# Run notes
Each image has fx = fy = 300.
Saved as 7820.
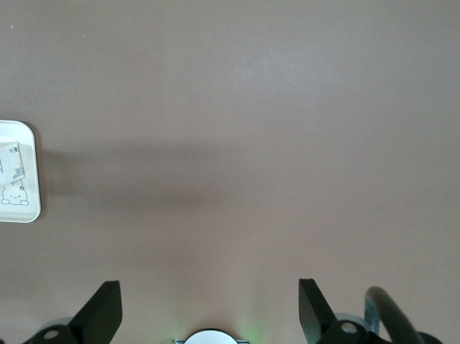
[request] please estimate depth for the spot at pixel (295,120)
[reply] Its depth is about 60.4 centimetres.
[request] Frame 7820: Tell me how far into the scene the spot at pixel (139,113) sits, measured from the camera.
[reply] Maybe 60.2 centimetres.
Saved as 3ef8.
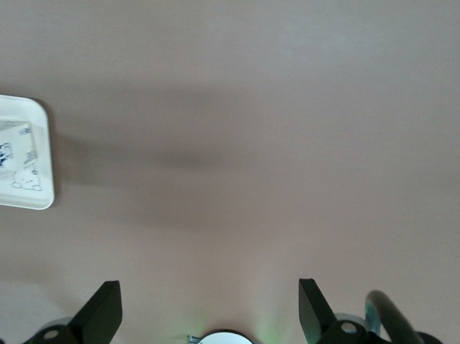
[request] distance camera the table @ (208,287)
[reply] I'd say 64.5 centimetres.
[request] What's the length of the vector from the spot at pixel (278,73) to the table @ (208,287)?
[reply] Looks like 45.5 centimetres.
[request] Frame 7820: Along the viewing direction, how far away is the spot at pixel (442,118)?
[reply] Roughly 60.0 centimetres from the viewpoint.
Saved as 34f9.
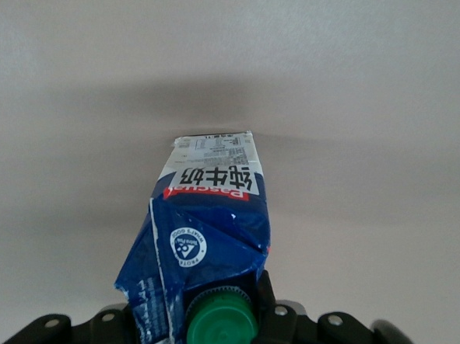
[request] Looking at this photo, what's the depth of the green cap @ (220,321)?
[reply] About 11.5 centimetres from the camera.
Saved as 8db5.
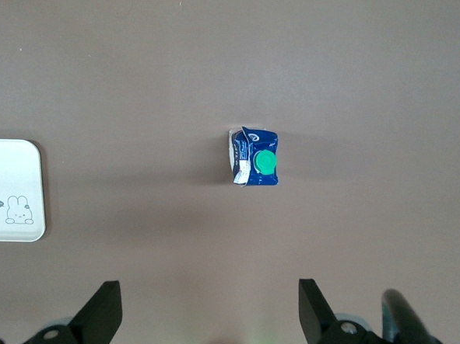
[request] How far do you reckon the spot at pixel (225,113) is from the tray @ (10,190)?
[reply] About 47.6 centimetres, straight-line.
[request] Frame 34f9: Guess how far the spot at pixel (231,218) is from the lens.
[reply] 12.7 centimetres from the camera.
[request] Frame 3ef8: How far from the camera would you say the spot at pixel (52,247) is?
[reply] I'd say 63.6 centimetres.
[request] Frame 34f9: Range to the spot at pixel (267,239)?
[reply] 13.1 centimetres or so.
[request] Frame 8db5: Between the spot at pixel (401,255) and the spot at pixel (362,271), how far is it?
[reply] My estimate is 9.2 centimetres.
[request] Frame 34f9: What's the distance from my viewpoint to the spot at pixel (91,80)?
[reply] The spot at pixel (91,80) sits about 28.0 centimetres away.
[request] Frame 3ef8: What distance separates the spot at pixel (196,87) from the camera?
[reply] It's 50.3 centimetres away.
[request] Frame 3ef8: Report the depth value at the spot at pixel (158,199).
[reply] It's about 57.9 centimetres away.
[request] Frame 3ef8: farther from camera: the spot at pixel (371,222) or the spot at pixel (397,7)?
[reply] The farther one is the spot at pixel (371,222).
